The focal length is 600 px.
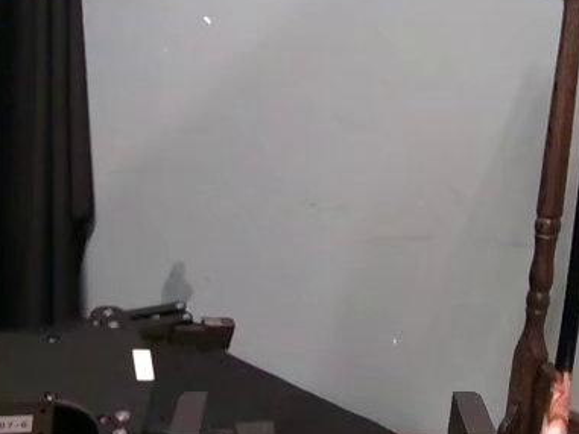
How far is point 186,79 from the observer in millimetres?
720

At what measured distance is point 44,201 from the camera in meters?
0.883

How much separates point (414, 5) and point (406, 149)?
11.7cm

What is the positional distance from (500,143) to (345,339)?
0.762ft

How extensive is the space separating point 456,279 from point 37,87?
672mm

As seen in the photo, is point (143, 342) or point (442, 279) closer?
point (143, 342)

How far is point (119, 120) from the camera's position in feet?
2.760

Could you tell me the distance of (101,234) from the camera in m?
0.907

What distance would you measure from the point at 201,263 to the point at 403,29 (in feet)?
1.211

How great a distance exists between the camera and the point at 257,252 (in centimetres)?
64.8

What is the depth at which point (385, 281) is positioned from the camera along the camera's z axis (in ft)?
1.716

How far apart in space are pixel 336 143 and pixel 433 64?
12.0cm

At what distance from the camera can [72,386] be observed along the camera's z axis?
260mm

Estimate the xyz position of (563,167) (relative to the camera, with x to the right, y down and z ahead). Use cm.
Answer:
(14.2, -2.6, 30.6)

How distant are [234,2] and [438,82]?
27.8 centimetres

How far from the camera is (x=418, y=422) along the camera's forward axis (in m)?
0.500

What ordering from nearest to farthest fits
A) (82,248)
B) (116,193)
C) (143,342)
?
(143,342)
(116,193)
(82,248)

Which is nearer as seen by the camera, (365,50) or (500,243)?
(500,243)

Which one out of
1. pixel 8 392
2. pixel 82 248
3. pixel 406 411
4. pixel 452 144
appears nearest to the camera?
pixel 8 392

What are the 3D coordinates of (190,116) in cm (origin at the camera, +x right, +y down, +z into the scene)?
(-11.7, -12.1, 71.8)

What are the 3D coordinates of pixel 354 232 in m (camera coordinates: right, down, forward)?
(0.060, 0.015, 0.547)

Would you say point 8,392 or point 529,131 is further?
point 529,131

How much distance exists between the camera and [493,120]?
443 mm
